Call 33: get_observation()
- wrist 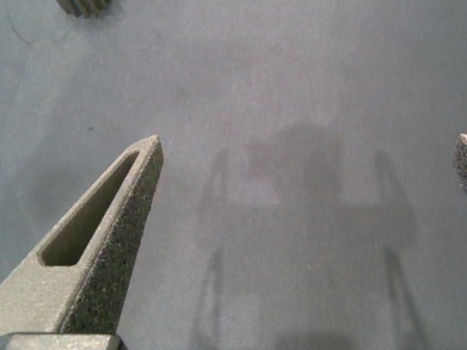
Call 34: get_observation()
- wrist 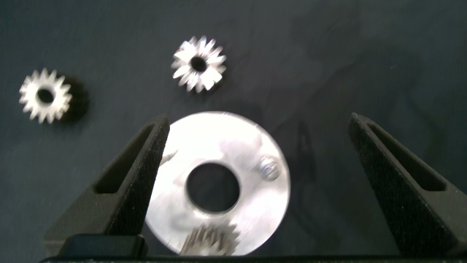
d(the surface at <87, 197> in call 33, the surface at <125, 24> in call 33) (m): 0.243
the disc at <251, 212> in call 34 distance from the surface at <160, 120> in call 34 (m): 0.139
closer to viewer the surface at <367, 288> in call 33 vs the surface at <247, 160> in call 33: surface at <367, 288> in call 33
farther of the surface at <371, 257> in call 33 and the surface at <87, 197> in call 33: surface at <371, 257> in call 33
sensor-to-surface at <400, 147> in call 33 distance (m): 0.244
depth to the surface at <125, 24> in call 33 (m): 0.303
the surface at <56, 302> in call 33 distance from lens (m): 0.074
